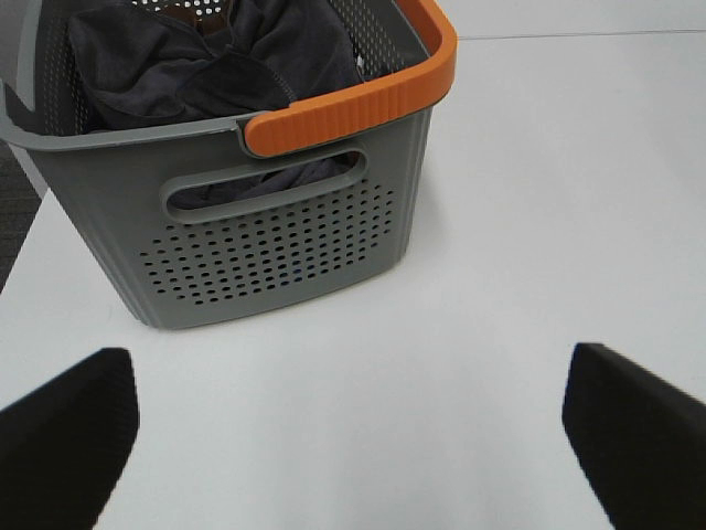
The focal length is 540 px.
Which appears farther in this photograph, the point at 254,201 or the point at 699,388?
the point at 699,388

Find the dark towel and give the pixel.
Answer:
(210, 62)

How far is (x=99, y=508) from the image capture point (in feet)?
0.343

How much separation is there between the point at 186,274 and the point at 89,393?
0.266 meters

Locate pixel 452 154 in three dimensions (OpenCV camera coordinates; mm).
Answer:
(103, -88, 552)

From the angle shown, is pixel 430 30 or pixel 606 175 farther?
pixel 606 175

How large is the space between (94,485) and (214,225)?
0.770ft

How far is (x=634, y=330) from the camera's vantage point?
0.414 m

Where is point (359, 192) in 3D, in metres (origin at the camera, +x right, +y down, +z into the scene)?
(0.005, -0.031, 0.352)

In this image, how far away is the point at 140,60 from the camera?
0.515 meters

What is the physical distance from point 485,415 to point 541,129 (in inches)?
13.04

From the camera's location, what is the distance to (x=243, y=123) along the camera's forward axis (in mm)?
274

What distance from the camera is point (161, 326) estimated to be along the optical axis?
403 mm

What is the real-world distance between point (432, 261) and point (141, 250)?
0.770ft

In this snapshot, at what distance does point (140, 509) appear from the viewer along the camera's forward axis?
33.3cm

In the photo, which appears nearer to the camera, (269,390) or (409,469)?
(409,469)

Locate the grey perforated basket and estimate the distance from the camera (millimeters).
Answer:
(276, 254), 368 millimeters

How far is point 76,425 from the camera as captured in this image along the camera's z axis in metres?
0.096

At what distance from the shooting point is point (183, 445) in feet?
1.178
